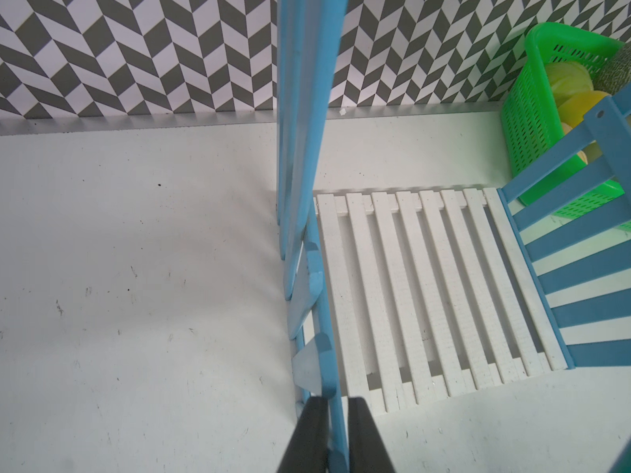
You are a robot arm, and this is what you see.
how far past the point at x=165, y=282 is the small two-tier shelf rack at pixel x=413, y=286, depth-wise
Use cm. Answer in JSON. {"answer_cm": 4.0}
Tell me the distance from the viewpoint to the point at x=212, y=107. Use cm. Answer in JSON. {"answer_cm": 35.1}
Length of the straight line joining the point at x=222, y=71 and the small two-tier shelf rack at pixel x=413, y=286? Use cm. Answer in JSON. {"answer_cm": 32.4}
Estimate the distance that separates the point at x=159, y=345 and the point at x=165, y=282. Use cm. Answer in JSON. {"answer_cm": 5.6}
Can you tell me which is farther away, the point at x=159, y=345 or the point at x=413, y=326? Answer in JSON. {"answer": "point at x=413, y=326"}
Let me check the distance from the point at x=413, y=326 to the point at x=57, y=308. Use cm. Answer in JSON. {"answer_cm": 33.7}
